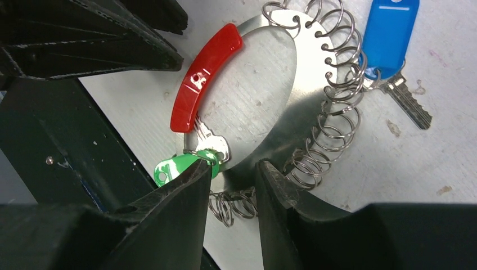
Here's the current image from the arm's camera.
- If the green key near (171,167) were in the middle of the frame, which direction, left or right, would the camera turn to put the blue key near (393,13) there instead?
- Right
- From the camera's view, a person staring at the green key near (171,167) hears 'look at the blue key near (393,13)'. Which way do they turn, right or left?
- Right
